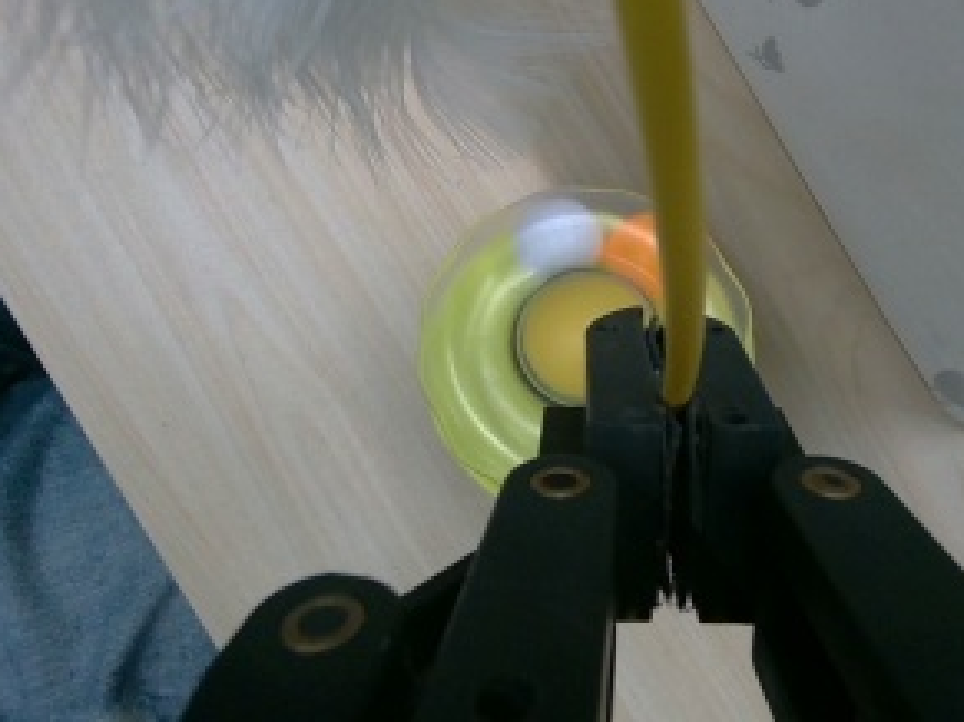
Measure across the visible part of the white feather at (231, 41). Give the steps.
Physical span ≈ 19.9 cm
Edges: (28, 41), (591, 41)
Span in the image = 591 - 28 = 563 px
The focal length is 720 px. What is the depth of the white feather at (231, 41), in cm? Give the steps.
Distance = focal length · physical span / span in the image = 720 · 19.9 / 563 = 25.4 cm
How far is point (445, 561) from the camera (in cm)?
25.2
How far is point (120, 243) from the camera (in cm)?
25.0
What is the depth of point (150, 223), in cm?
25.1
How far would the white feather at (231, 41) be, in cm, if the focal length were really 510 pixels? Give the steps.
Distance = focal length · physical span / span in the image = 510 · 19.9 / 563 = 18.0 cm
